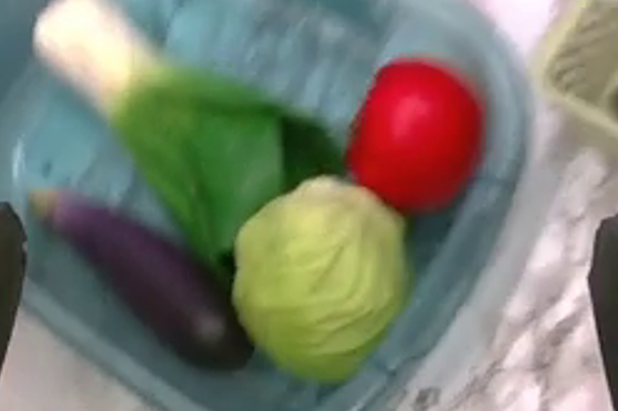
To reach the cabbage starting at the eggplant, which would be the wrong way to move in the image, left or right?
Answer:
left
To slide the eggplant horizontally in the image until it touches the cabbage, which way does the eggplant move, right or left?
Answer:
right
